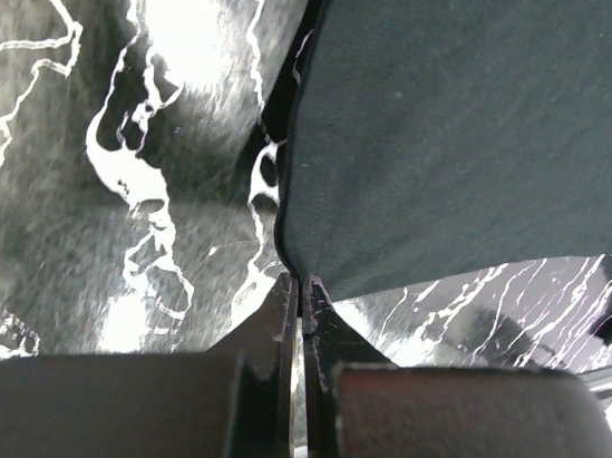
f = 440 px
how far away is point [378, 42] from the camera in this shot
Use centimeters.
Roughly 15.2 centimeters.
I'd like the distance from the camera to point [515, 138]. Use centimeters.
About 20.8 centimeters.
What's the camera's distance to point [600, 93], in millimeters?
I'd say 216 millimeters.
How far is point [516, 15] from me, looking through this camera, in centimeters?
About 17.0 centimeters from the camera.
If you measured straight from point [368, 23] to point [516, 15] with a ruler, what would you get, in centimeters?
Somewhere around 6.8 centimeters.
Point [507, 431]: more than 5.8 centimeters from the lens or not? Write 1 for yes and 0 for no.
0
